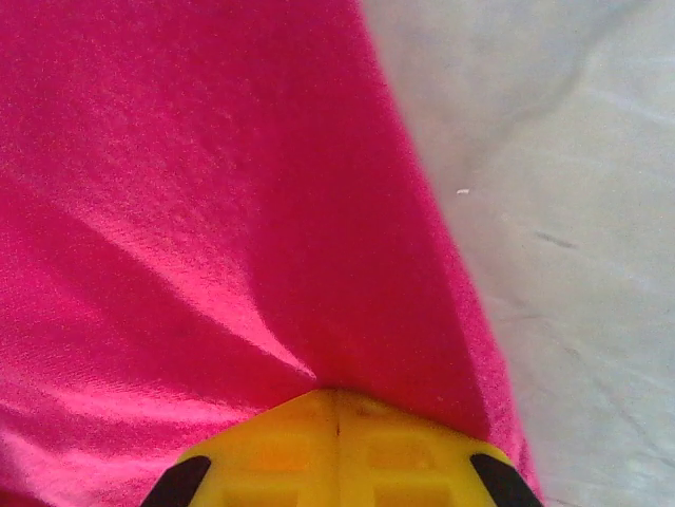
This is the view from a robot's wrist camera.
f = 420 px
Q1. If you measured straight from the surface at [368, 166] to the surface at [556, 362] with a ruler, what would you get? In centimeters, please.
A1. about 4.6 centimetres

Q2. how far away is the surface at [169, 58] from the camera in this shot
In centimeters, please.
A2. about 6.3 centimetres

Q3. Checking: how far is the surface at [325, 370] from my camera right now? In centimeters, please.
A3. about 8.2 centimetres

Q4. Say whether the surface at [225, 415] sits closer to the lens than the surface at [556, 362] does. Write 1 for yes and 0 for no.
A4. 0

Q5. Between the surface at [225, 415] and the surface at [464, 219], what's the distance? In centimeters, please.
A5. about 6.9 centimetres

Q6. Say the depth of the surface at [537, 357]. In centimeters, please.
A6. about 7.1 centimetres

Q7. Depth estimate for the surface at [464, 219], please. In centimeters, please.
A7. about 6.5 centimetres

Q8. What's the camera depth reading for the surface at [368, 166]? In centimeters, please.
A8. about 6.4 centimetres

